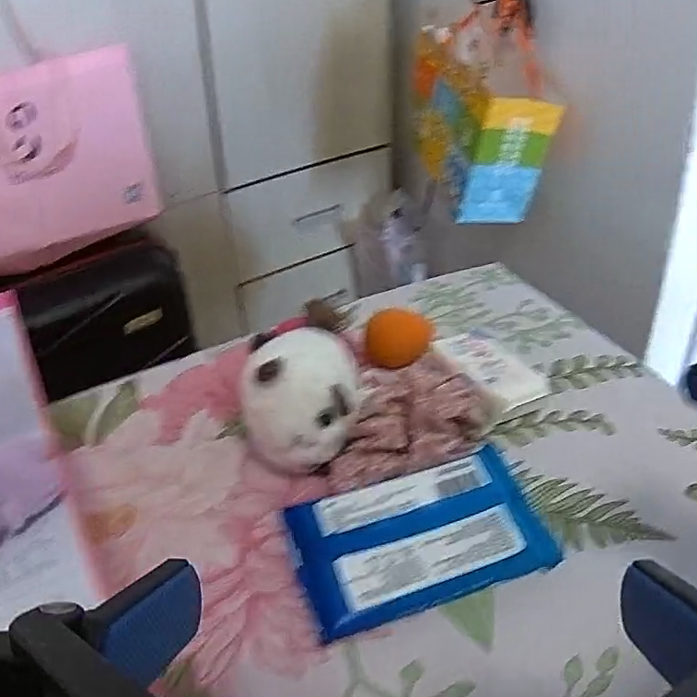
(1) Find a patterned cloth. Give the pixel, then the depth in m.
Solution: x=424, y=415, 0.388 meters
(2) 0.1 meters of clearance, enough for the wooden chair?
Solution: not visible
